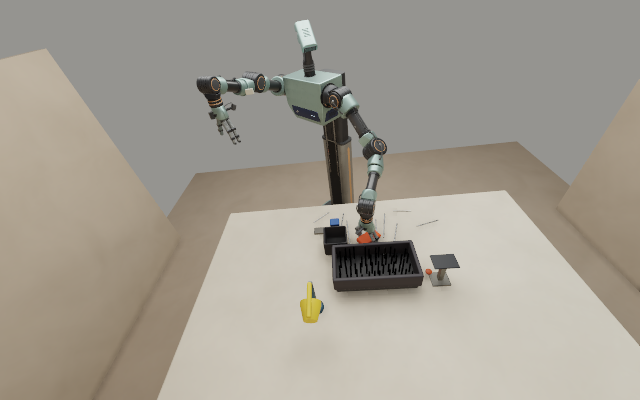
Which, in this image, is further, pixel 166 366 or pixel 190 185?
pixel 190 185

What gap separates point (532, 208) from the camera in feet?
7.697

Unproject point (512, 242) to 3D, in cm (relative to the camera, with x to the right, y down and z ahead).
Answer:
(93.1, 20.5, 124.1)

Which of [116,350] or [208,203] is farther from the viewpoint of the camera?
[208,203]

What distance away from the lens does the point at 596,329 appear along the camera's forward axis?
3.034ft

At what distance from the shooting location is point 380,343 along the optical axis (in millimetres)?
976

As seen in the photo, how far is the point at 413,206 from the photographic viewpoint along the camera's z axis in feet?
4.947

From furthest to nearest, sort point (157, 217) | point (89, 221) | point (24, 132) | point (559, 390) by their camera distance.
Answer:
point (157, 217) > point (89, 221) > point (24, 132) > point (559, 390)

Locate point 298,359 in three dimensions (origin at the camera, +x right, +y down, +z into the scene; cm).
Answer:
(-8.1, 60.2, 96.9)

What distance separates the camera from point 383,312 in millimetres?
1063

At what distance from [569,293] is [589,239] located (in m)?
1.487

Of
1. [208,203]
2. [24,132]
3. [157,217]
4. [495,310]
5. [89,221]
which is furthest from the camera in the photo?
[208,203]

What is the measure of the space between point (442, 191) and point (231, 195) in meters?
2.361

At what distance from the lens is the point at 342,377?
35.75 inches

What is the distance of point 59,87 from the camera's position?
157.4 cm

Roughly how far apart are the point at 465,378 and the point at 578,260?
178.6 centimetres

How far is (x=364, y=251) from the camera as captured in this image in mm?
1207

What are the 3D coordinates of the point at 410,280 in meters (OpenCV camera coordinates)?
(0.376, 0.334, 1.065)

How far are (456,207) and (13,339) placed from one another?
7.805ft

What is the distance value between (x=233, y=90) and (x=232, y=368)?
116.3 centimetres

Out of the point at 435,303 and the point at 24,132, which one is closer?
the point at 435,303

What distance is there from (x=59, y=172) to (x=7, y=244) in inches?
18.35

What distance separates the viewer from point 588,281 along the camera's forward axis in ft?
5.866
